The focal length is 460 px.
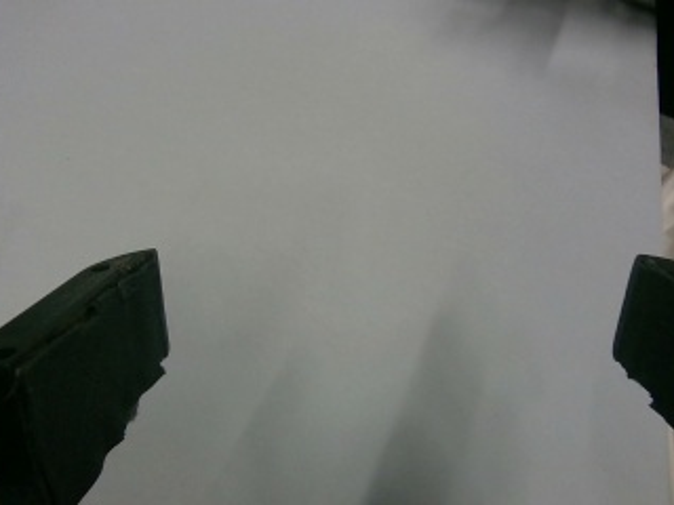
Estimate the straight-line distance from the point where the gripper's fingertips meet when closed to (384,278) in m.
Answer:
0.054

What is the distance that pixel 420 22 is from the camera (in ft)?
0.928

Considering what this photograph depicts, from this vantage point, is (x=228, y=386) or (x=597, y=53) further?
(x=597, y=53)

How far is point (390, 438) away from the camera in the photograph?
134 mm

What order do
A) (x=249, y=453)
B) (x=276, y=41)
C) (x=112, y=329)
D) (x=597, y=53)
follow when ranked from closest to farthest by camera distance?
(x=112, y=329) < (x=249, y=453) < (x=276, y=41) < (x=597, y=53)

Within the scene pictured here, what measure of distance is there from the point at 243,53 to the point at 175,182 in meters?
0.095

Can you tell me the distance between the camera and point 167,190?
0.175m

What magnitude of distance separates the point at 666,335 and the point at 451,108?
7.17 inches

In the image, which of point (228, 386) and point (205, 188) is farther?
point (205, 188)

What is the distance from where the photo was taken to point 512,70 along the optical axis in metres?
0.266

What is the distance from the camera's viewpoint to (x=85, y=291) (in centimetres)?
7.1

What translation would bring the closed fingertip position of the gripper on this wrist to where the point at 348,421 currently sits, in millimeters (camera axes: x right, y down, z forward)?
(-9, 43, 22)

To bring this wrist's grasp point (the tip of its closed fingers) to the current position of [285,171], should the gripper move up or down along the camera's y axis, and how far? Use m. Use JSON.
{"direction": "up", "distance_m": 0.041}

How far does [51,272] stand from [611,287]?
0.206 meters

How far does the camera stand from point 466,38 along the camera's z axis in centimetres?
28.0

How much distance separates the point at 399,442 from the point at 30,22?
0.251m

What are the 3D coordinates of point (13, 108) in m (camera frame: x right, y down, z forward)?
(-0.131, -0.059, 0.187)

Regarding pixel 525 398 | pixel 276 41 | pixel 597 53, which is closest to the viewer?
pixel 525 398

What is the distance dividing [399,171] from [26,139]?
15.0cm

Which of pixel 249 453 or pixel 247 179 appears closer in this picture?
pixel 249 453

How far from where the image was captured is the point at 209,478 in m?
0.121

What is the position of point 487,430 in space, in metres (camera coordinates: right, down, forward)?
(0.047, 0.055, 0.140)

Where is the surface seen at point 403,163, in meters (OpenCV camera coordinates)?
(0.030, -0.040, 0.205)

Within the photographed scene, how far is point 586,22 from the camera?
1.051 ft

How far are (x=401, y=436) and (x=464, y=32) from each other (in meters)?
0.252

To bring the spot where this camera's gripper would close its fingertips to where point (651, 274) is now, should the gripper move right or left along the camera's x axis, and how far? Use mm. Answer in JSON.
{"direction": "right", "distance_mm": 43}

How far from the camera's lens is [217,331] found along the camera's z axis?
14.6 cm
